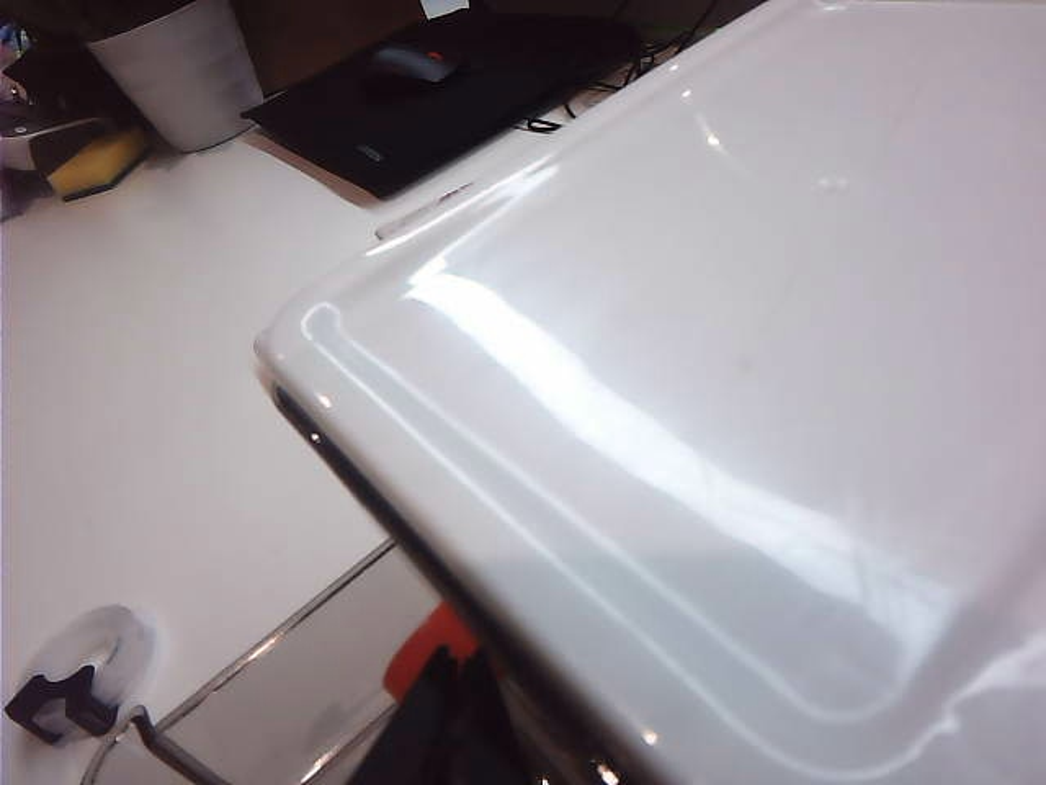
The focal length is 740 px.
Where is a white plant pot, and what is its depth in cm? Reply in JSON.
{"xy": [183, 66], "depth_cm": 79.6}
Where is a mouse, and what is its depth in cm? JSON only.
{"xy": [404, 64], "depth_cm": 68.9}
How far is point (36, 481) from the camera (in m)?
0.427
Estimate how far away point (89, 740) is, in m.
0.281
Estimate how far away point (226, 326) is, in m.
0.506
